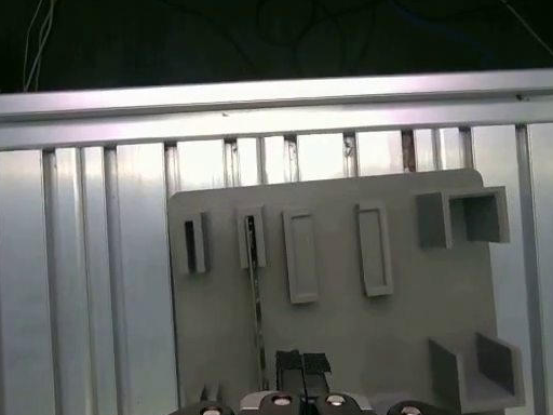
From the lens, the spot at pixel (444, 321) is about 28.1 cm away.
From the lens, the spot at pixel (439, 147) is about 29.2 cm away.
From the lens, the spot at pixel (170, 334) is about 27.9 cm away.
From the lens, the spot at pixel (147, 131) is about 28.3 cm away.
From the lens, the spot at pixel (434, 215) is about 25.6 cm away.
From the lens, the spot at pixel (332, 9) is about 113.7 cm away.
